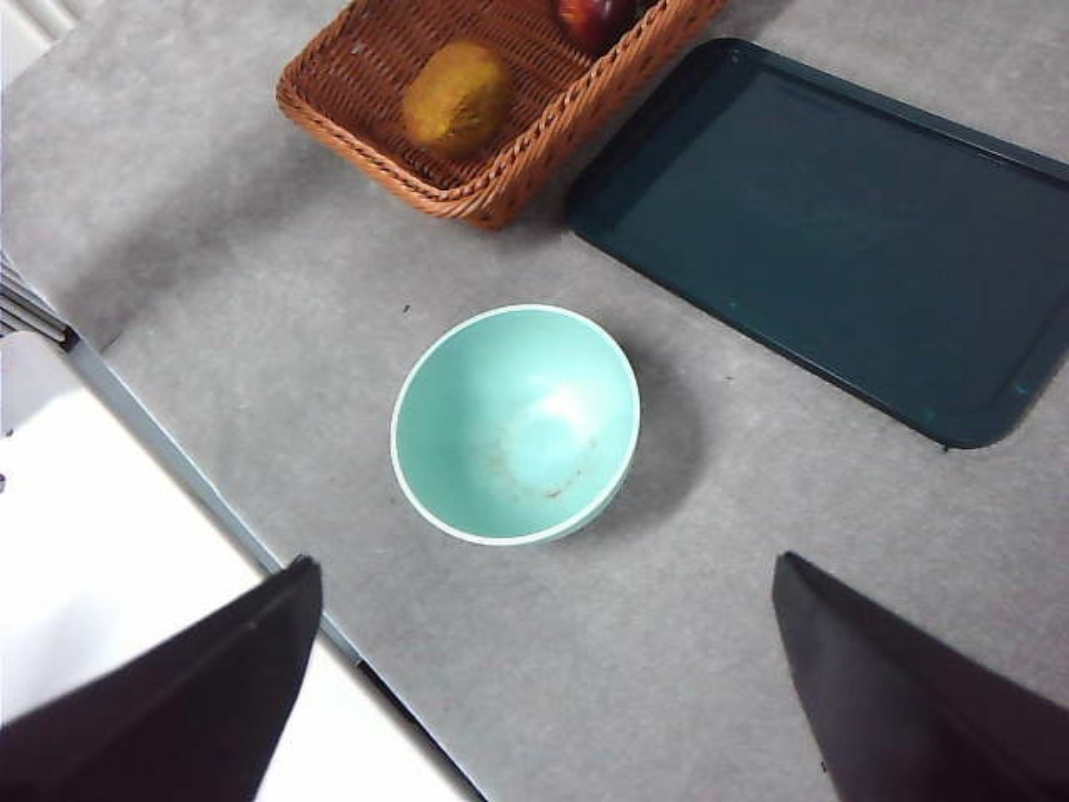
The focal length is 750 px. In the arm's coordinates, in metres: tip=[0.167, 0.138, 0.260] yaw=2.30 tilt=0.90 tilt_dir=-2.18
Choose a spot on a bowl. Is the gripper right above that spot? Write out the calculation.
Bowl: pixel (515, 423)
Where the gripper would land: (698, 724)
Gap right in the image ~ -0.083 m
Gap up in the image ~ 0.147 m
Image right, in the arm's axes = (cos(yaw), sin(yaw)) = (cos(2.30), sin(2.30)) = (-0.666, 0.746)
Image up, in the arm's axes = (-sin(yaw), cos(yaw)) = (-0.746, -0.666)
Move = gap right * image right + gap up * image up = -0.083 * (-0.666, 0.746) + 0.147 * (-0.746, -0.666) = (-0.054, -0.160) m
Goal = tip + move = (0.167, 0.138) + (-0.054, -0.160) = (0.113, -0.022) m
Distance to move = sqrt((-0.054)**2 + (-0.160)**2) = 0.169 m
Lined up (within 0.02 m)? 0.169 >= 0.02, so no
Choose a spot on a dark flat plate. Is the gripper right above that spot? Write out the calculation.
Dark flat plate: pixel (835, 233)
Where the gripper would land: (698, 724)
Gap right in the image ~ 0.094 m
Gap up in the image ~ 0.238 m
Image right, in the arm's axes = (cos(yaw), sin(yaw)) = (cos(2.30), sin(2.30)) = (-0.666, 0.746)
Image up, in the arm's axes = (-sin(yaw), cos(yaw)) = (-0.746, -0.666)
Move = gap right * image right + gap up * image up = 0.094 * (-0.666, 0.746) + 0.238 * (-0.746, -0.666) = (-0.240, -0.088) m
Goal = tip + move = (0.167, 0.138) + (-0.240, -0.088) = (-0.073, 0.050) m
Distance to move = sqrt((-0.240)**2 + (-0.088)**2) = 0.256 m
Lined up (within 0.02 m)? 0.256 >= 0.02, so no
